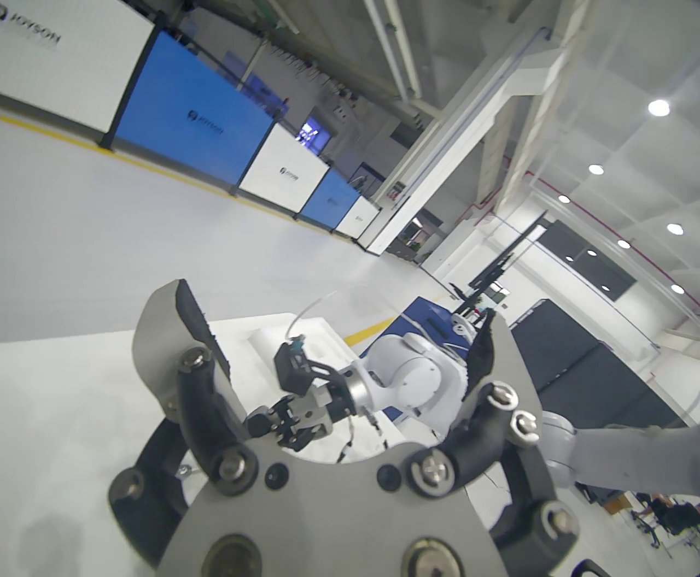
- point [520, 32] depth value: 3.2 metres
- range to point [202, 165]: 2.9 metres
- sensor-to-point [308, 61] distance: 4.9 metres
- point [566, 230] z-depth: 5.5 metres
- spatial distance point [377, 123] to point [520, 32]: 3.2 metres
